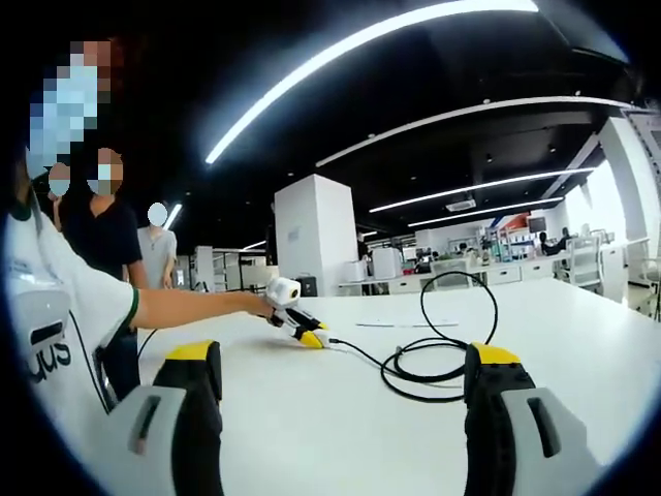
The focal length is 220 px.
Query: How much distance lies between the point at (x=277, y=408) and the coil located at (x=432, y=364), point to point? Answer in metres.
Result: 0.24 m
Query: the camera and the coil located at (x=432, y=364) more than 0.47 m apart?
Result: no
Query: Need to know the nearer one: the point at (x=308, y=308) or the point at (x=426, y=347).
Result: the point at (x=426, y=347)
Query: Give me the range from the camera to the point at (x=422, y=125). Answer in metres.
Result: 2.62 m
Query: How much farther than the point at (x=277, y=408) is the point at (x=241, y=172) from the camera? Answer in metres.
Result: 3.10 m
